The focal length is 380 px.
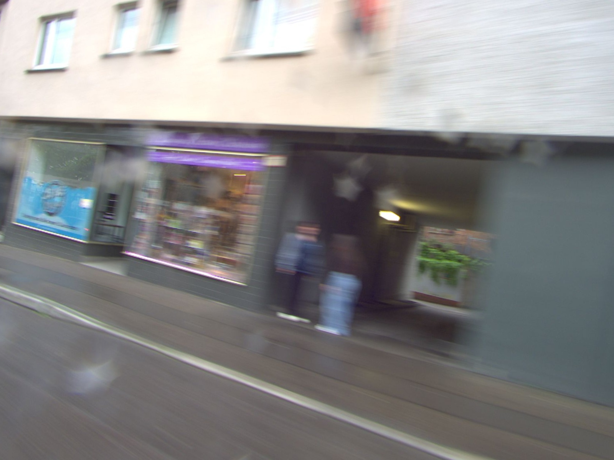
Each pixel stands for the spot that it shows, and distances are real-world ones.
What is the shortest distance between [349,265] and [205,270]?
346cm

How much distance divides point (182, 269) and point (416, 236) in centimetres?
1203

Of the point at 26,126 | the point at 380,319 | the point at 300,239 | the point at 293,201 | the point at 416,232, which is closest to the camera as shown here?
the point at 300,239

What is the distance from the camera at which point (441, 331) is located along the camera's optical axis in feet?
31.4

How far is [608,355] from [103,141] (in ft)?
34.1

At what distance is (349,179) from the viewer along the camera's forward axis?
9626 mm

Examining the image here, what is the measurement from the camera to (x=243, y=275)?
275 inches

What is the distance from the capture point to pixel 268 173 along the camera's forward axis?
6960mm

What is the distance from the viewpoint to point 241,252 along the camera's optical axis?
7086 mm

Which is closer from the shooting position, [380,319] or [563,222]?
[563,222]

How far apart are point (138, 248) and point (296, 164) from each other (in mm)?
4042

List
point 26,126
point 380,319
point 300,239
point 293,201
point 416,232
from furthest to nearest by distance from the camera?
point 416,232 > point 26,126 > point 380,319 > point 293,201 > point 300,239

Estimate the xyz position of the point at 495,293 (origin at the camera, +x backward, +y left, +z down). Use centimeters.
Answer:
(-504, -256, 83)

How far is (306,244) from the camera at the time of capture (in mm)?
6859

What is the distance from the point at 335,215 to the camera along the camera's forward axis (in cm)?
915

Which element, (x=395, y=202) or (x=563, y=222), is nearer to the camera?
(x=563, y=222)

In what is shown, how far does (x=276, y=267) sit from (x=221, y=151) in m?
2.48

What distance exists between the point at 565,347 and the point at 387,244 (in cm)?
824

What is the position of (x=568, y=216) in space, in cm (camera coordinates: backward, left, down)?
(-477, -335, -16)

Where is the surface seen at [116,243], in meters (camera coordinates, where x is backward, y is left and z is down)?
(-10.24, 5.07, 0.37)

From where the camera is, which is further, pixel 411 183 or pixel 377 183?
pixel 377 183

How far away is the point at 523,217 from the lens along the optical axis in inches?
196

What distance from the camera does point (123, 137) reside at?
8976mm
